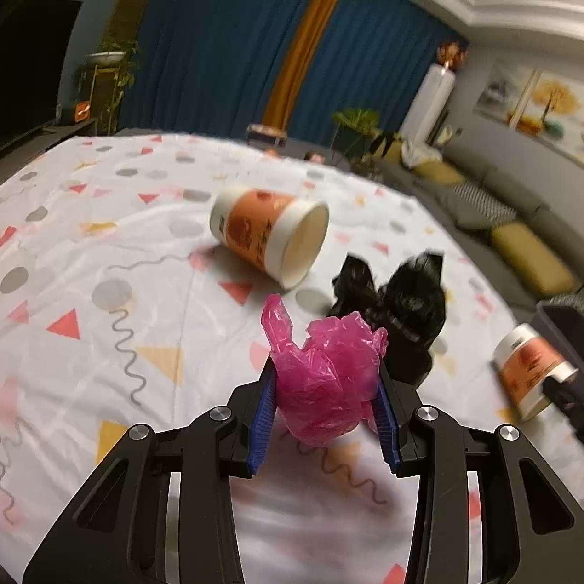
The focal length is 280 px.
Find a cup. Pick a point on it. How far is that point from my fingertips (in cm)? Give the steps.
Where the fingertips would meet: at (323, 366), depth ≈ 13.1 cm
Cup: at (277, 231), depth ≈ 18.4 cm
Ahead = object depth − fingertip depth = 18.4 − 13.1 = 5.3 cm
Right of the fingertips ≈ -3.1 cm
Down from the fingertips ≈ -7.6 cm
Total distance = √(ahead² + right² + down²) = √(5.3² + (-3.1)² + (-7.6)²) = 9.8 cm
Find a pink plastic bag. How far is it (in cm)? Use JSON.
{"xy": [326, 380], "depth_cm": 9.4}
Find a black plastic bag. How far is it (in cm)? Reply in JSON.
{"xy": [408, 306], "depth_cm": 16.9}
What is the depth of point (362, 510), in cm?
11.5
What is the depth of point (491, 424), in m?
0.189
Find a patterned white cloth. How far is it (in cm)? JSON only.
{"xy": [106, 314], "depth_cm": 14.0}
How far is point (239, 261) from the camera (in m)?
0.227
